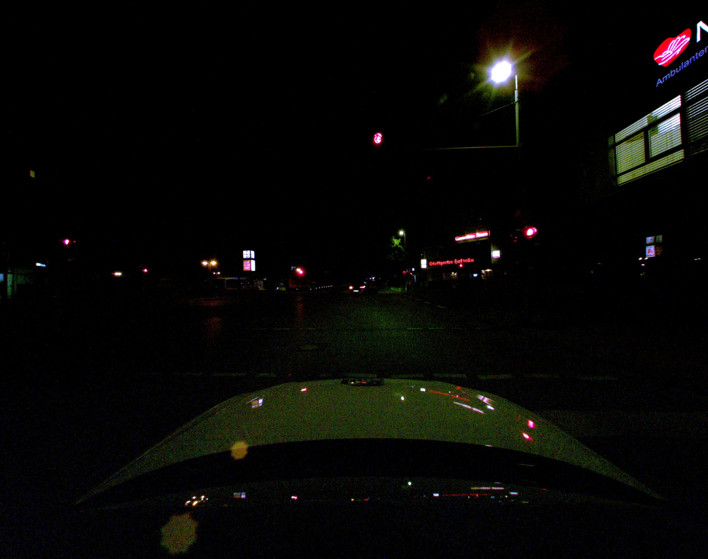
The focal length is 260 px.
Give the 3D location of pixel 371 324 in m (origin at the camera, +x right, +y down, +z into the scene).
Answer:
(0.41, 1.56, 8.96)

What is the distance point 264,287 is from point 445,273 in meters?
34.8

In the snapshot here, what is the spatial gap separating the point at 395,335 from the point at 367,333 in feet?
2.77

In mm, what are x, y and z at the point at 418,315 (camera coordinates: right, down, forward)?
(2552, 1585, 11358)

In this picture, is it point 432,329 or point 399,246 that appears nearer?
point 432,329

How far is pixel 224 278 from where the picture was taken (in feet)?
164

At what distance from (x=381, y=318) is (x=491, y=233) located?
92.4 feet

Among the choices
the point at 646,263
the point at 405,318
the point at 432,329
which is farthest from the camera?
the point at 646,263

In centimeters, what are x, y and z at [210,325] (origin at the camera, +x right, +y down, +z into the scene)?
(-543, 172, 970)

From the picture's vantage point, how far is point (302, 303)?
1845 cm

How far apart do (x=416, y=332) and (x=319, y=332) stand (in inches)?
111

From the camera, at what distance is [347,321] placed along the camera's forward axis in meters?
9.68

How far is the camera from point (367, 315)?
11.3 metres

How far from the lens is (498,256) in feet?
106

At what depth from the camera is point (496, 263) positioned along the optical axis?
34.2m

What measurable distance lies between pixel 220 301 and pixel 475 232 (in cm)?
3063

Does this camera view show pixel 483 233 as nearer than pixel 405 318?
No

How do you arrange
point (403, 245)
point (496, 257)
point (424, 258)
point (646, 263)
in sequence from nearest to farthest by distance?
1. point (646, 263)
2. point (496, 257)
3. point (403, 245)
4. point (424, 258)

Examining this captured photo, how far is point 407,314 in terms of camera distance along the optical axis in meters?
11.9

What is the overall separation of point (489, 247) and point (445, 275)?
8.96m

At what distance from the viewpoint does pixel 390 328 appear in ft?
27.1

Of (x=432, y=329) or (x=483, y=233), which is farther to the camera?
(x=483, y=233)

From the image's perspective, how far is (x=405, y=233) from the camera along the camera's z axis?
3934 cm
